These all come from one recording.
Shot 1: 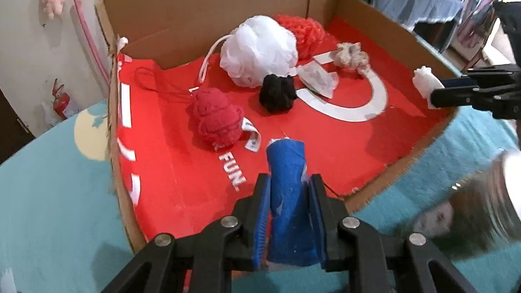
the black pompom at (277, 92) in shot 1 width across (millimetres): 39
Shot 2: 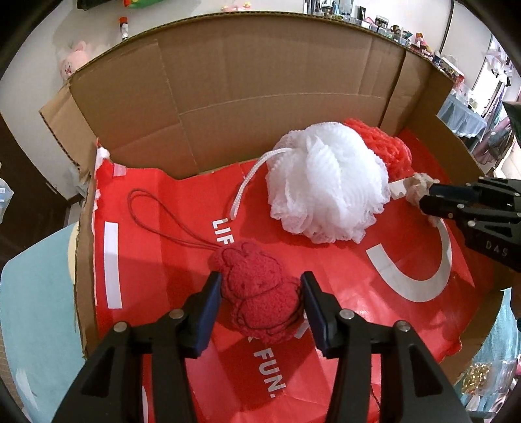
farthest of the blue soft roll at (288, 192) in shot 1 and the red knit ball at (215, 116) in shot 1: red knit ball
